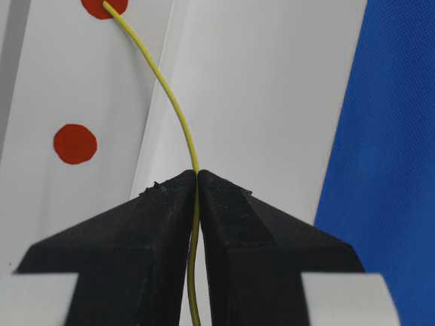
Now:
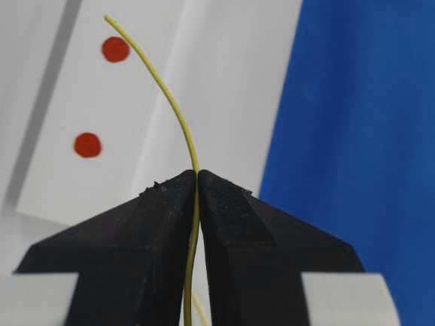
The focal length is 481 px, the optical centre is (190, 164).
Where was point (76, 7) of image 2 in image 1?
[18, 62]
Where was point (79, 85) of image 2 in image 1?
[28, 200]
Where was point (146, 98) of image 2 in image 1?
hidden
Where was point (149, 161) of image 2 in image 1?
hidden
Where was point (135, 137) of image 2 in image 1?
hidden
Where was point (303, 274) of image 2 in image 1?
on the gripper
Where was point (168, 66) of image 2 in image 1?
[161, 140]
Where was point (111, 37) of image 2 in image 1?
[68, 123]
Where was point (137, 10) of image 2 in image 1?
[105, 77]
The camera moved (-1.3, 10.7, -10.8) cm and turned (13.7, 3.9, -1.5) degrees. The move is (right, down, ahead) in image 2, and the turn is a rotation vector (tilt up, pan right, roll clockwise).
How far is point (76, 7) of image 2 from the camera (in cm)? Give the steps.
In image 1: (18, 62)
Lens distortion: small
With the camera's turn undone = (18, 62) rotated by (-13.7, -3.9, 1.5) degrees = (-14, 173)
Parallax in y = 173 - 7 = 166 px
Pixels from centre = 173 - 164 = 9 px
Depth = (focal length * move down - pixels from centre * move ahead) / parallax = (481 * 10.7 - 9 * (-10.8)) / 166 = (5146.7 - (-97.2)) / 166 = 5243.9 / 166 = 31.6 cm
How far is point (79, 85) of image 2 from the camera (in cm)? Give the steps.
In image 1: (28, 200)
Lens distortion: small
With the camera's turn undone = (28, 200) rotated by (-13.7, -3.9, 1.5) degrees = (-21, 318)
Parallax in y = 318 - 85 = 233 px
Pixels from centre = 318 - 164 = 154 px
Depth = (focal length * move down - pixels from centre * move ahead) / parallax = (481 * 10.7 - 154 * (-10.8)) / 233 = (5146.7 - (-1663.2)) / 233 = 6809.9 / 233 = 29.2 cm
